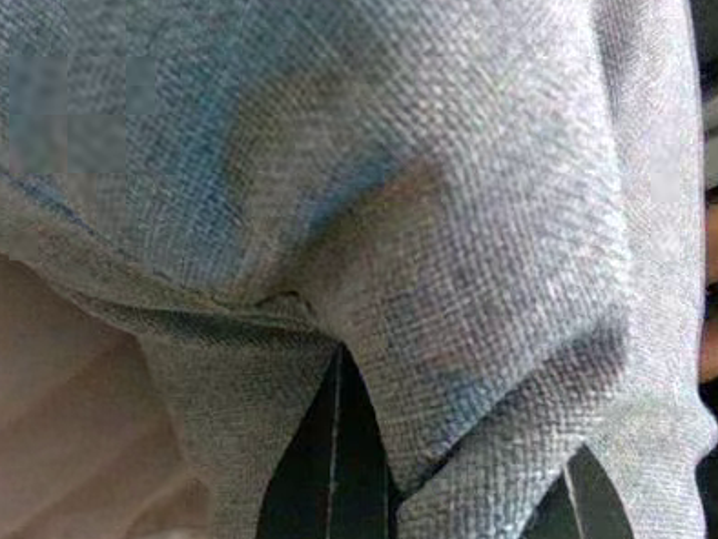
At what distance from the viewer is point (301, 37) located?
0.061 m

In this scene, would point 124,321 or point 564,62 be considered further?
point 124,321

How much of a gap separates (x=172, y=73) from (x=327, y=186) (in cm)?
1.6

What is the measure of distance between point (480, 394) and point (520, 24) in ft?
0.106

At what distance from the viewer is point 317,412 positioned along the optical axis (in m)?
0.073

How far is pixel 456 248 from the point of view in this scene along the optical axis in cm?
6.3

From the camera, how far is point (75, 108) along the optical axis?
0.217 ft

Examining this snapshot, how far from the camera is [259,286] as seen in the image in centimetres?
7.5

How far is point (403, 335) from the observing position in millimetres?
67

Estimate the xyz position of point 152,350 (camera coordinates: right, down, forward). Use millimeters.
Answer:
(-32, 12, 115)

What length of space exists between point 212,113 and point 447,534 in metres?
0.042

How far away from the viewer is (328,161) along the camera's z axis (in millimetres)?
64

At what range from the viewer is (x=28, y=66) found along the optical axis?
0.214 feet

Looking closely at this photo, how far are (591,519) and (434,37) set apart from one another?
0.045m

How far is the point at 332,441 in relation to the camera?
71mm

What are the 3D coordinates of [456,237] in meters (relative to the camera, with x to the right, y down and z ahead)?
(0.008, -0.003, 0.063)

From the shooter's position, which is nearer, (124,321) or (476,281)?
(476,281)

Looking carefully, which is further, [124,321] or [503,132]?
[124,321]

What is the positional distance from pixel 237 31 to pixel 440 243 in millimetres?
24

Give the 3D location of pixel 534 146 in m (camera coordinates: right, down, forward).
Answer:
(0.015, -0.010, 0.063)
